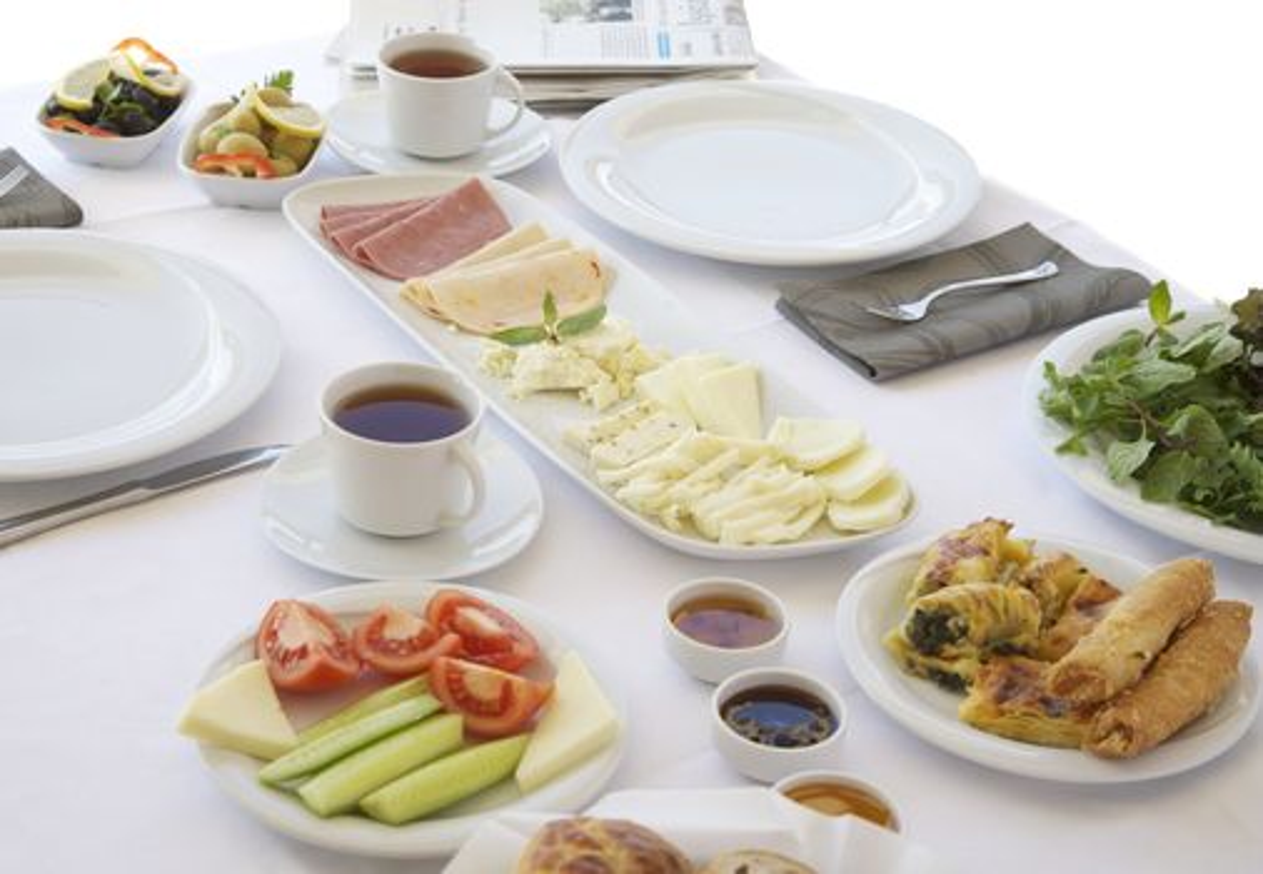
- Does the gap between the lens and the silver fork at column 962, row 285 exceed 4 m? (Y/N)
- N
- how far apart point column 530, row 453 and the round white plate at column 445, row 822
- 0.33 m
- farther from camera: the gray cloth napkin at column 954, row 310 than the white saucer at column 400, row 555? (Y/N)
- Y
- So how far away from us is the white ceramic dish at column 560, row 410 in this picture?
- 1.51 m
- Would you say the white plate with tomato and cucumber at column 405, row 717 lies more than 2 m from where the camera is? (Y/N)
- N
